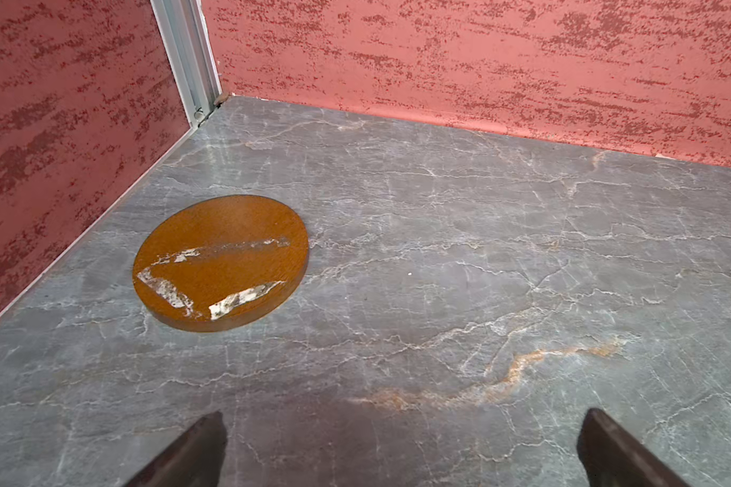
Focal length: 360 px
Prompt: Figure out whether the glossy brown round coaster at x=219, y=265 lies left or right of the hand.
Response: left

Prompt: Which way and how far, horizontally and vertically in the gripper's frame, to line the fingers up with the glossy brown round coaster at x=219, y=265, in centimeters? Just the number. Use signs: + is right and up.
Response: [-11.9, -4.1]

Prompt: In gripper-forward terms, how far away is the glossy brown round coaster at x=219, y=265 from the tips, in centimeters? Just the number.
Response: 14.3

